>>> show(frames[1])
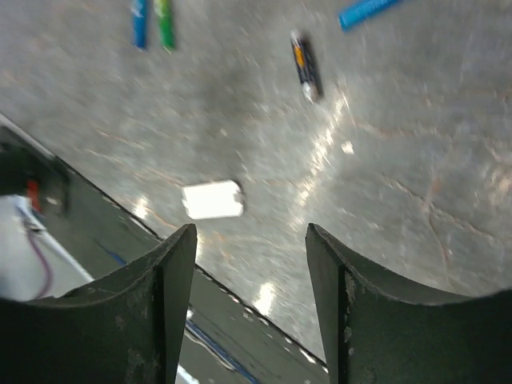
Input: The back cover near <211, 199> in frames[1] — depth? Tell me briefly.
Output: Somewhere near 26.1 cm.
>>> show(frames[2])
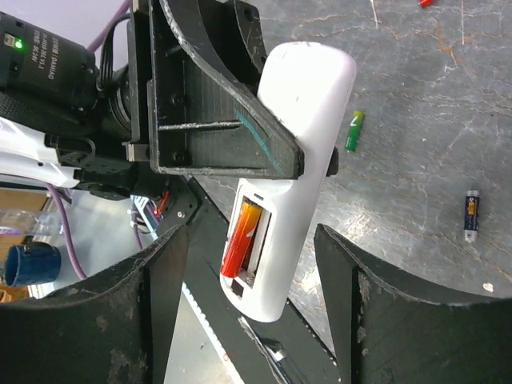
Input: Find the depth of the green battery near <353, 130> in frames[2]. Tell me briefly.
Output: Approximately 32.7 cm.
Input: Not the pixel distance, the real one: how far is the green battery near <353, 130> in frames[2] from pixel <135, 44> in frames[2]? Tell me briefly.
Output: Roughly 23.3 cm.
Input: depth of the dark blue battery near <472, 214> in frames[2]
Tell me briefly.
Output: 25.4 cm.
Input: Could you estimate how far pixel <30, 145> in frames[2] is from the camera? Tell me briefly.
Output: About 25.9 cm.
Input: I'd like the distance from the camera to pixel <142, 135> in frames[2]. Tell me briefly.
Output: Estimated at 17.2 cm.
